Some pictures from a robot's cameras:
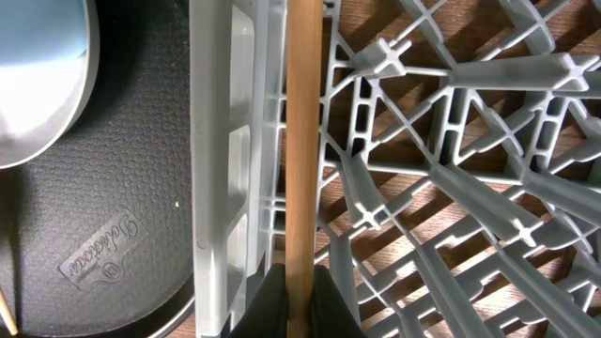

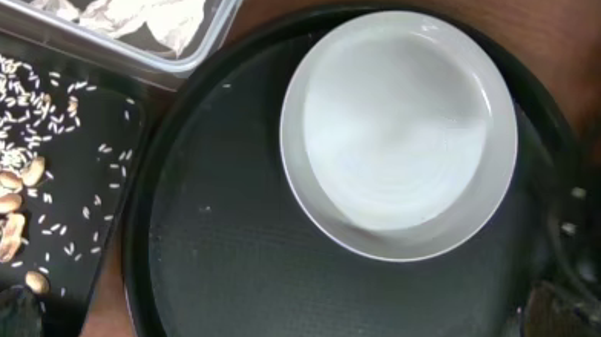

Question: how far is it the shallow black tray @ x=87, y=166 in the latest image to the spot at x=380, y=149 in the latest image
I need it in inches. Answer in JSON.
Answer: {"result_in": 8.5}

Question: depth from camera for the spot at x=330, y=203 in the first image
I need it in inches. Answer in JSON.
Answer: {"result_in": 7.9}

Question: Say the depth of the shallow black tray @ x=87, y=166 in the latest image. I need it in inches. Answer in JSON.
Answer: {"result_in": 13.7}

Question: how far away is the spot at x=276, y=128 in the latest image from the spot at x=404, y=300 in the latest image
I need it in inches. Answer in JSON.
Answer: {"result_in": 6.6}

